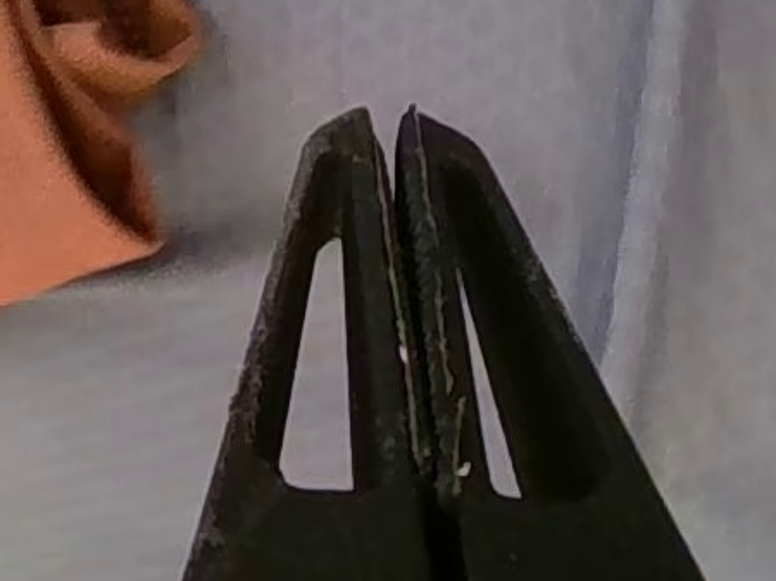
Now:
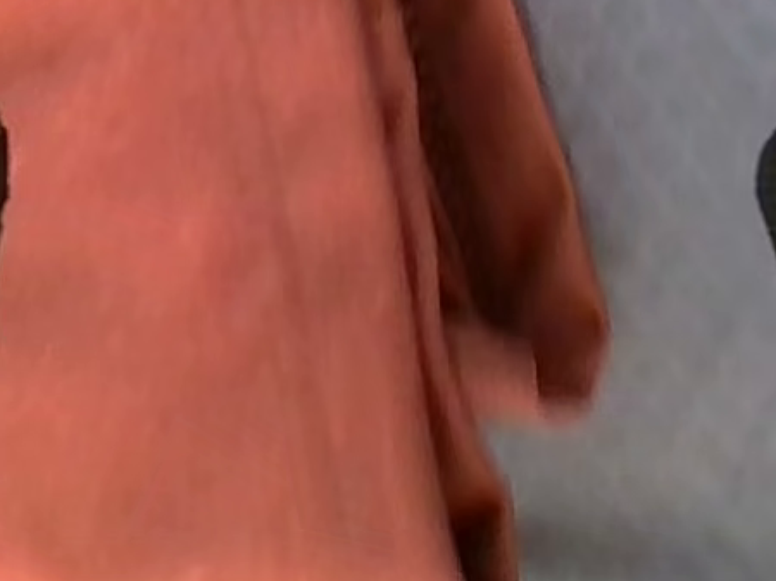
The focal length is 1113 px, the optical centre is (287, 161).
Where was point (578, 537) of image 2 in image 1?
[255, 220]
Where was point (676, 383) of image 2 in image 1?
[269, 70]
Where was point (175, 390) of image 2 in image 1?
out of view
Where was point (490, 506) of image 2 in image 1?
[122, 153]
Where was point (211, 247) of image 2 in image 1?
out of view
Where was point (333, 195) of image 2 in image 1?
out of view
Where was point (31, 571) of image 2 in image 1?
out of view
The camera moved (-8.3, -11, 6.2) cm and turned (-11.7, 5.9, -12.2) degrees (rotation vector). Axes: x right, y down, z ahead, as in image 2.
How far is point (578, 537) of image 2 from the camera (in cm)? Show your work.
Match in image 1: (255, 220)
Lens distortion: small
Corrected for the turn = (255, 220) rotated by (11.7, -5.9, 12.2) degrees = (152, -28)
Shift in y = -28 − 537 = -565 px
Pixels from centre = -28 − 161 = -189 px
Depth = (focal length × move down − pixels from centre × move ahead) ÷ shift = (1113 × (-11) − (-189) × 6.2) ÷ (-565) = (-12243 − (-1171.8)) ÷ (-565) = -11071.2 ÷ (-565) = 19.6 cm
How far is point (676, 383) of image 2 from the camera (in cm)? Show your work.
Match in image 1: (269, 70)
Lens distortion: small
Corrected for the turn = (269, 70) rotated by (11.7, -5.9, 12.2) degrees = (197, -180)
Shift in y = -180 − 383 = -563 px
Pixels from centre = -180 − 161 = -341 px
Depth = (focal length × move down − pixels from centre × move ahead) ÷ shift = (1113 × (-11) − (-341) × 6.2) ÷ (-563) = (-12243 − (-2114.2)) ÷ (-563) = -10128.8 ÷ (-563) = 18.0 cm
